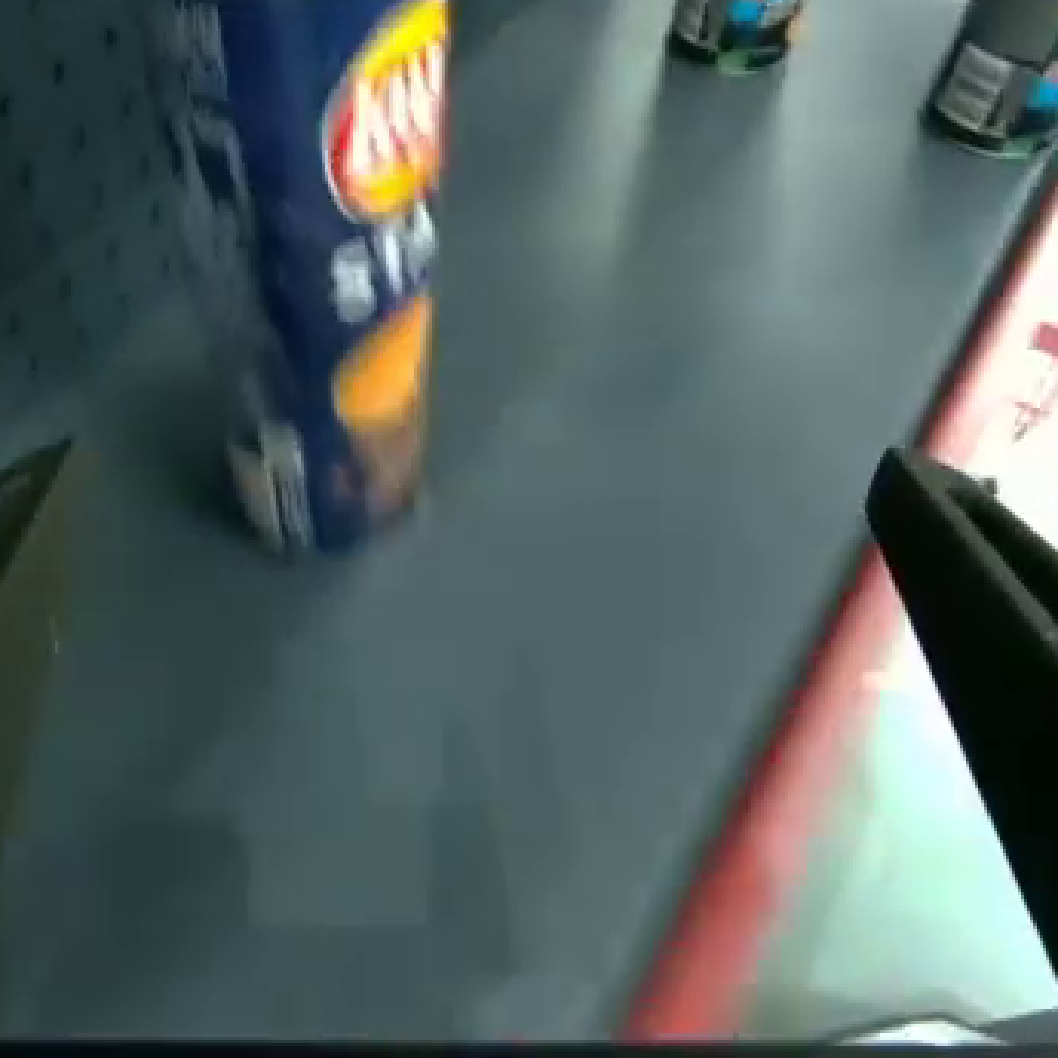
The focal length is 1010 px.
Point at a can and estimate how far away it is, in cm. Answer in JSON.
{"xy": [302, 35], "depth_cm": 20.0}
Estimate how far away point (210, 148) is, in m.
0.22
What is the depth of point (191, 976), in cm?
26.7
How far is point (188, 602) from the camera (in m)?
0.34
